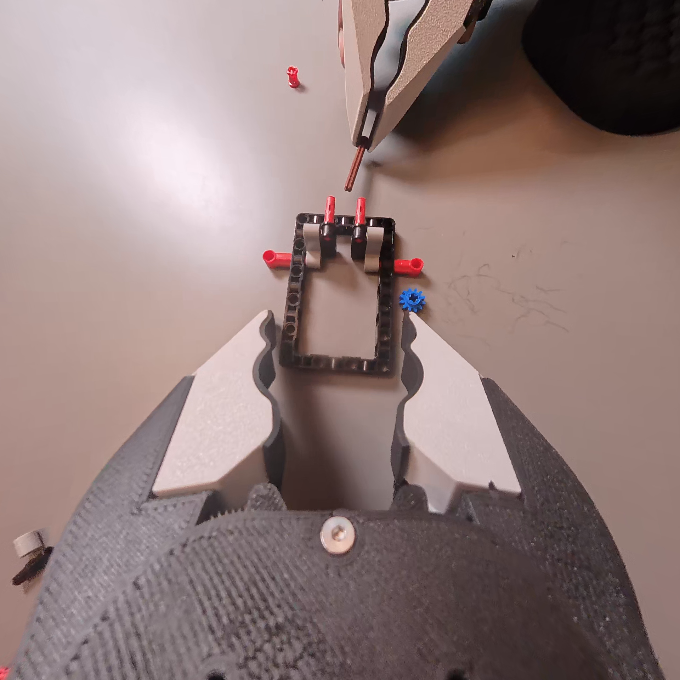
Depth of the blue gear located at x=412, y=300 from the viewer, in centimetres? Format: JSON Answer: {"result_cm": 15.8}
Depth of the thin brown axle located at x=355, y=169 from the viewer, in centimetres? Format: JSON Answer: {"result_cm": 16.3}
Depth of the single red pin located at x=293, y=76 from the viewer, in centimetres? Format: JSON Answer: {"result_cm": 18.7}
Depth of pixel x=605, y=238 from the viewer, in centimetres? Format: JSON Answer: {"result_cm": 16.5}
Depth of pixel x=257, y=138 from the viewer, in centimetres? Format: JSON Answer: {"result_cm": 18.4}
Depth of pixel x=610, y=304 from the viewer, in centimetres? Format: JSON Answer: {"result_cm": 15.6}
